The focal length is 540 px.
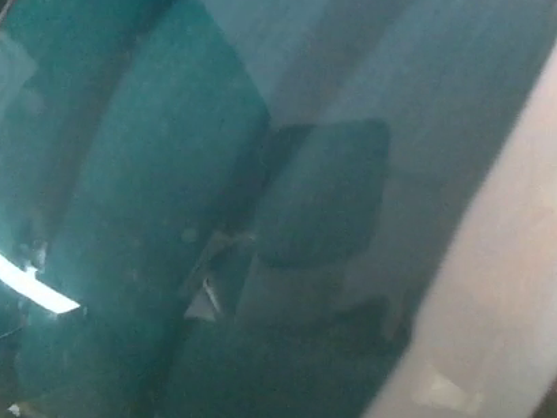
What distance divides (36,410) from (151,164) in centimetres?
3.6

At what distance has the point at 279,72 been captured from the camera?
4.5 centimetres

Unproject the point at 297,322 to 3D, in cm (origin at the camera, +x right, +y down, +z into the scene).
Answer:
(0.2, 1.0, 4.7)

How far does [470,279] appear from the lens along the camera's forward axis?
49 mm

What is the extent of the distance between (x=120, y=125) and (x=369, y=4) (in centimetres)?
2.5

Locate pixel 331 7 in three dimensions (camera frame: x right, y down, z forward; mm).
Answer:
(5, -18, 46)

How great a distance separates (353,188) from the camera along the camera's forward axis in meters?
0.04

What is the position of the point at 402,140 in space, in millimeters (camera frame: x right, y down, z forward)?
(10, -6, 45)

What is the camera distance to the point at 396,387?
0.165 feet

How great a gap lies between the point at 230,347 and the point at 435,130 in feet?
0.09

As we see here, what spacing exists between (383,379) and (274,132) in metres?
0.02

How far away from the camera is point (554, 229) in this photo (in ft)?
0.17

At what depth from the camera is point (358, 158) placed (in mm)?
45

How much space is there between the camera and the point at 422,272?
46 millimetres

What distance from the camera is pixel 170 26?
0.05m

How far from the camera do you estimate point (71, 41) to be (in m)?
0.05

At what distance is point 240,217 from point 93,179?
0.01 metres
